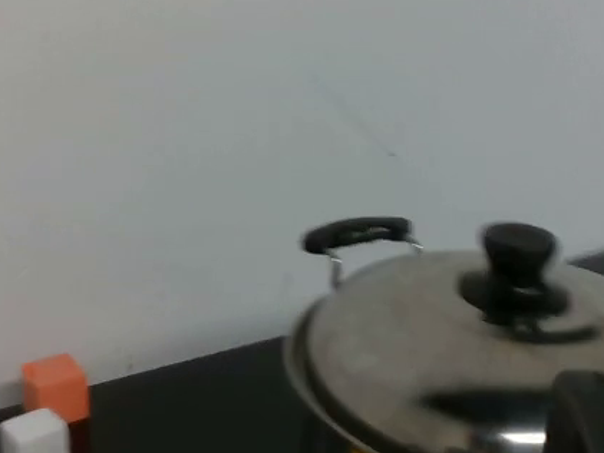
**Question:** Which way does the lid travel if it's shoved inward, toward the photo's middle, left or right?
**Answer:** left

**Question:** If the photo is cropped starting at the lower edge, would the lid be removed before the black knob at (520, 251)?
**Answer:** yes

**Question:** After mirroring the image top-to-bottom, is the lid on the right or left side?
**Answer:** right

**Question:** Is the strip of image to the left of the black knob narrower than the strip to its right?
**Answer:** no

